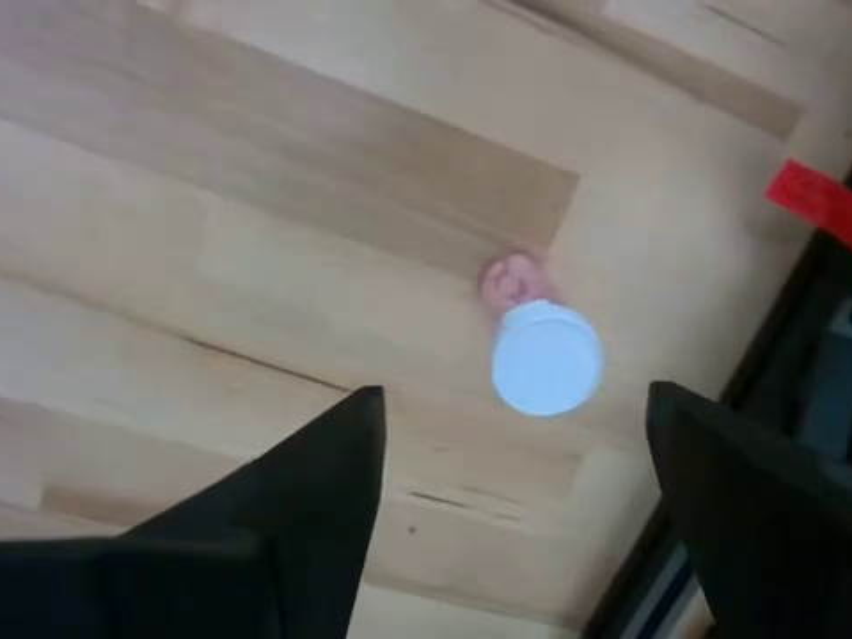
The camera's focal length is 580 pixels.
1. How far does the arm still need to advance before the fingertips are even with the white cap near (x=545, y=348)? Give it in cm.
around 2.9 cm
